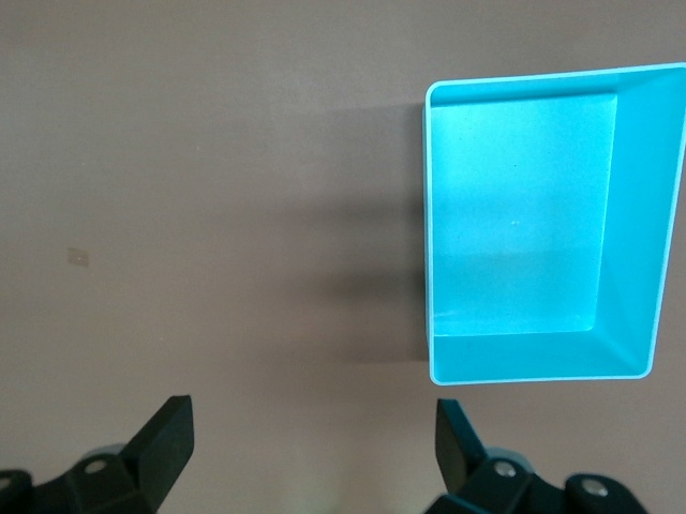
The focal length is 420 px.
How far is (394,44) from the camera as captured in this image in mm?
466

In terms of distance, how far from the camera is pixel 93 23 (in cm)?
47.5

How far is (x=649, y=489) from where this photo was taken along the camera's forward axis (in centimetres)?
59.6

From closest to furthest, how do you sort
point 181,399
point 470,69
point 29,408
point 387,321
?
point 181,399, point 470,69, point 387,321, point 29,408

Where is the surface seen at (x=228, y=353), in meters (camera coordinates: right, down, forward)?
(-0.162, 0.132, 0.575)

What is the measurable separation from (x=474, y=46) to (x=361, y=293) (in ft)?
1.053

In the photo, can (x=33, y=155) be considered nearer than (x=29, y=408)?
Yes

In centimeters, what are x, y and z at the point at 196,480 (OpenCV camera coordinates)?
(-22.9, 34.1, 63.2)

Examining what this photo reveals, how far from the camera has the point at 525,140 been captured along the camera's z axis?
0.487 m

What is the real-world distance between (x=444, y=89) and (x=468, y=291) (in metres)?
0.256

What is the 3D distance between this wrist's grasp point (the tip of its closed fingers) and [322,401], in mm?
446

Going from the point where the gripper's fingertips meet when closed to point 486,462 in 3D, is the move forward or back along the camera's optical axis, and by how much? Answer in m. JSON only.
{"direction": "back", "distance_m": 0.057}

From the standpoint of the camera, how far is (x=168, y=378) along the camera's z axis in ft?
1.932

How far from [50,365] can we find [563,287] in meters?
0.719

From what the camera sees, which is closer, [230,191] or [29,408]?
[230,191]

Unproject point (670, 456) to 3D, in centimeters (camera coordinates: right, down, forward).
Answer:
(45.9, 28.0, 58.2)

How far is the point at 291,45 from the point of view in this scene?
47.1 centimetres

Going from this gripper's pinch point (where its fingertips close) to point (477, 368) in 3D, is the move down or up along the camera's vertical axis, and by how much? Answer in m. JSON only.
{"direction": "down", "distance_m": 0.072}

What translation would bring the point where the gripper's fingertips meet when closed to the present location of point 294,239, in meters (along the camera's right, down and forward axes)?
(-0.055, -0.084, 0.366)

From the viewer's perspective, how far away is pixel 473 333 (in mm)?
553

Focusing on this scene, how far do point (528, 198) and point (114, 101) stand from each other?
51.7cm

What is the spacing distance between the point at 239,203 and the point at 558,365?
432 millimetres

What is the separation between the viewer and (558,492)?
10.2 centimetres

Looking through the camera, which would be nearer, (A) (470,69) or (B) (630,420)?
(A) (470,69)

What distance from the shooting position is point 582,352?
50.3 cm

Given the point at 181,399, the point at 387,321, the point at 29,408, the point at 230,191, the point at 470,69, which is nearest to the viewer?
the point at 181,399

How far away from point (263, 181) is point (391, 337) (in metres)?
0.264
